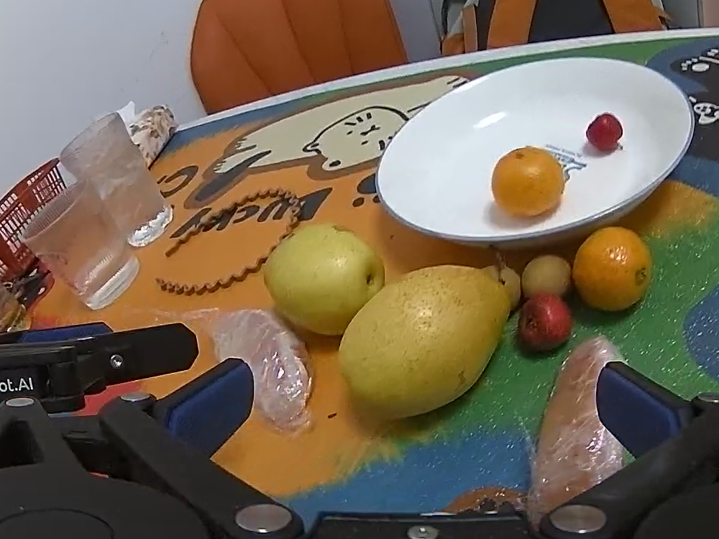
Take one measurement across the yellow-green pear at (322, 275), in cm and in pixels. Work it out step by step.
True span ≈ 6.3 cm
Opposite edges: (284, 319), (357, 235)
Span in the image = sqrt((357 - 284)^2 + (319 - 235)^2) = 111 px
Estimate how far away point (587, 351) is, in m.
0.215
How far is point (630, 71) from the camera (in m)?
0.348
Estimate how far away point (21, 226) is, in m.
0.616
